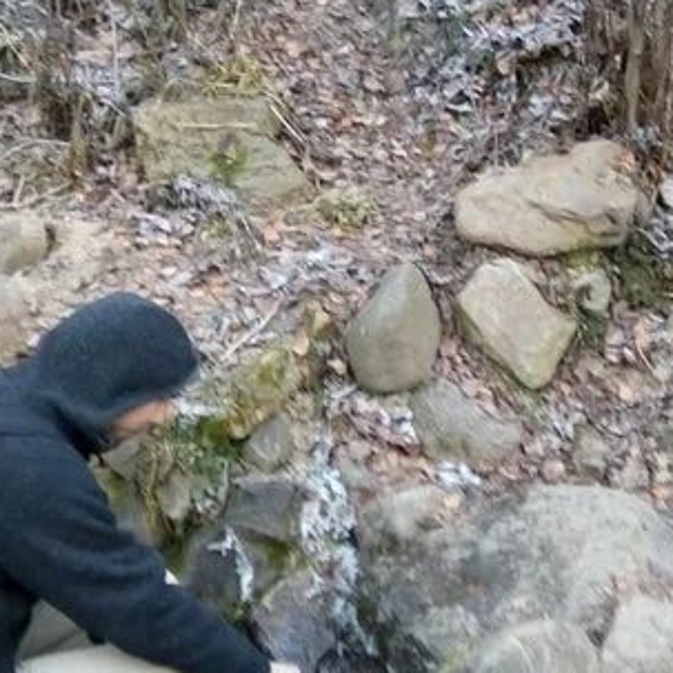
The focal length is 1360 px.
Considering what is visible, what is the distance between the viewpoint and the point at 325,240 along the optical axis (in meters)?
5.52

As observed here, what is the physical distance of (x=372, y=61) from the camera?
21.3 ft

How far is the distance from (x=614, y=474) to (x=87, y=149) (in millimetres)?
2643

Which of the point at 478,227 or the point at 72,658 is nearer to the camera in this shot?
the point at 72,658

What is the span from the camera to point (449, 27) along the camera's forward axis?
6.39 metres

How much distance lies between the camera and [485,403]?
5026mm

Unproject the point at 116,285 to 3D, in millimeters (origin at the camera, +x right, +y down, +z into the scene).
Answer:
(-834, -194, 5275)

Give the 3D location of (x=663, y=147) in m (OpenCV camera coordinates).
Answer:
(1.36, -0.79, 5.60)

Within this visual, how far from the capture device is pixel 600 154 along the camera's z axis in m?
5.56

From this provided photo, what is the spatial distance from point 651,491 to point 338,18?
3.03 meters

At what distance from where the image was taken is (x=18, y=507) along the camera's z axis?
3087 mm

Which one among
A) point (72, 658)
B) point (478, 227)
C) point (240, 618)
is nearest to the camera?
point (72, 658)

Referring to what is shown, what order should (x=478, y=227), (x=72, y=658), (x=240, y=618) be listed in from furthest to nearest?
1. (x=478, y=227)
2. (x=240, y=618)
3. (x=72, y=658)

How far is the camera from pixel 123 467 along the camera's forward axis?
4.73 metres

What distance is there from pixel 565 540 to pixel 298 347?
1.28m

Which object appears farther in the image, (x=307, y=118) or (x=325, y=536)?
(x=307, y=118)

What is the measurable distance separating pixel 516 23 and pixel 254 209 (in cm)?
159

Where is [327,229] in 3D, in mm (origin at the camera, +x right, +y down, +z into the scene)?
(-34, -437, 5607)

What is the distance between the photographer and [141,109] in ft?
19.4

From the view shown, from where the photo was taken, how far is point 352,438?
4934 millimetres

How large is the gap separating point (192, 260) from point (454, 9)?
6.38ft

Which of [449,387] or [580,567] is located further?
[449,387]

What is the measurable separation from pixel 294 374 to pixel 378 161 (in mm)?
1413
